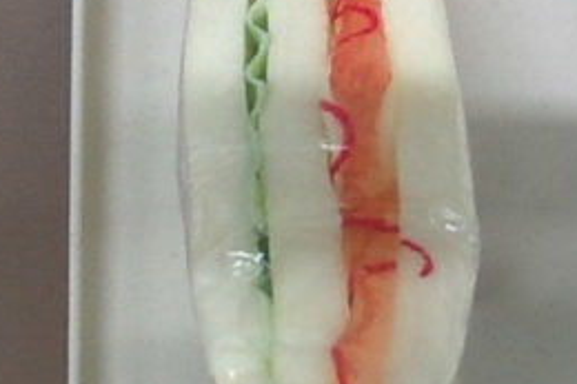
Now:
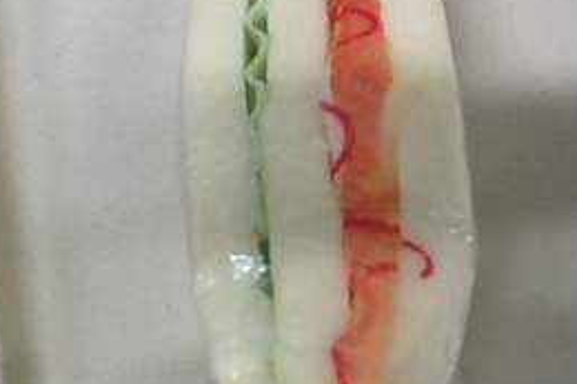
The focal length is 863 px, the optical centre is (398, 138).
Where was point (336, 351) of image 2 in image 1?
moved
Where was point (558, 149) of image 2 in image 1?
[570, 223]
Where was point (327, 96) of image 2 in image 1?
moved
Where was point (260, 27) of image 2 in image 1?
moved
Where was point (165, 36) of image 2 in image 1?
hidden
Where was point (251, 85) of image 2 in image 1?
moved
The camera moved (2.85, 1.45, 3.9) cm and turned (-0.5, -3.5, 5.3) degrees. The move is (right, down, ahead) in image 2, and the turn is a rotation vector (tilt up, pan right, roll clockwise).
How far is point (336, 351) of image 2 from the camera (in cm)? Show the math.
In image 1: it moved, so can't triangulate
Depth by eye ~ 12.2 cm
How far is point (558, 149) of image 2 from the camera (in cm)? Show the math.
In image 1: (570, 223)
Lens distortion: small
Corrected for the turn = (570, 223) rotated by (0.5, 3.5, -5.3) degrees = (632, 198)
Shift in x = 632 - 558 = 74 px
Pixels from centre = 632 - 398 = 234 px
Depth = (focal length * move right - pixels from centre * move ahead) / shift = (863 * 2.85 - 234 * 3.9) / 74 = (2459.55 - 912.6) / 74 = 1546.95 / 74 = 20.9 cm
